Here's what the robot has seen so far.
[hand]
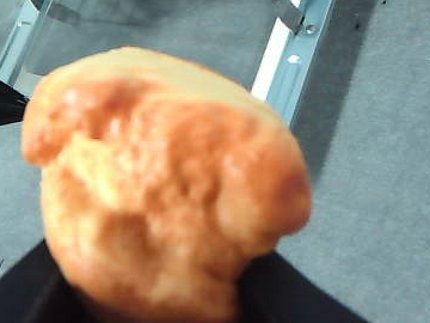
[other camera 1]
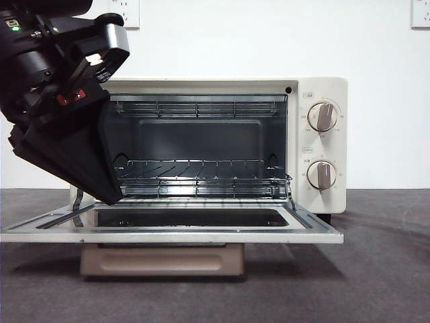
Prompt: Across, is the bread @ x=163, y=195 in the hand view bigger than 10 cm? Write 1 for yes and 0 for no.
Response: 0

